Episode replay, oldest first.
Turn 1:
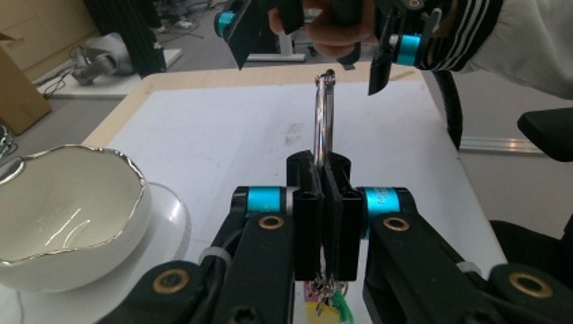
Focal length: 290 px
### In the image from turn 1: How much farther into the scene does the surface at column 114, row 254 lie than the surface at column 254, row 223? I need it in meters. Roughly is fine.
about 0.18 m

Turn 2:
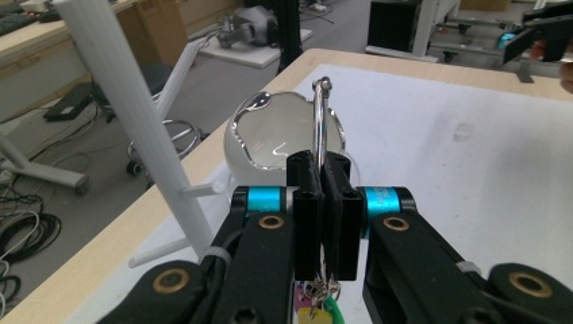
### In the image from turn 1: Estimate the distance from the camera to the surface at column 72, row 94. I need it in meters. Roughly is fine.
about 2.01 m

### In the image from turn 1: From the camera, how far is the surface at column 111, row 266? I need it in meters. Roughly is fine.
about 0.26 m

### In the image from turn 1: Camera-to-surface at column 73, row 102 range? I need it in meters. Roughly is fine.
about 1.98 m

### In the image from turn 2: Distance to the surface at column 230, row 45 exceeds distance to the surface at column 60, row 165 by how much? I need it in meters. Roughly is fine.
about 0.86 m

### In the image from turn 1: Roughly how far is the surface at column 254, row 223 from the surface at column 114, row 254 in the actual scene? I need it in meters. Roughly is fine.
about 0.24 m

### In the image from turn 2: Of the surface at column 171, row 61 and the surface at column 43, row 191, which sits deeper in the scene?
the surface at column 171, row 61

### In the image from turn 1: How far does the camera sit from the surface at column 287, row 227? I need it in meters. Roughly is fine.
about 0.07 m

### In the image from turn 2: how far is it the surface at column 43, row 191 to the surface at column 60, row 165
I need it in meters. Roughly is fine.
about 0.18 m

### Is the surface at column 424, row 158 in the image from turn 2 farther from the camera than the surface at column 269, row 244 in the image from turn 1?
yes

